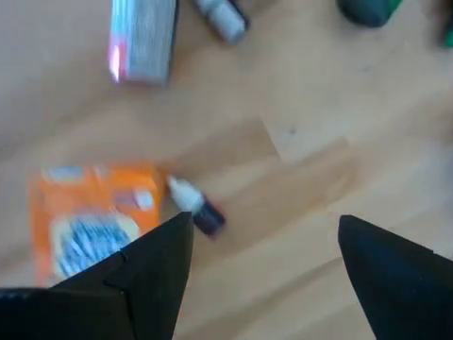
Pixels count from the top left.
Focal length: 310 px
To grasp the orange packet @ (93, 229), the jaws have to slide left.
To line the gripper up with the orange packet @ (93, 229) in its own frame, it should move 9.4 cm left and 3.5 cm down.
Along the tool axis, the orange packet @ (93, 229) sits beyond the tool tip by 5.6 cm.
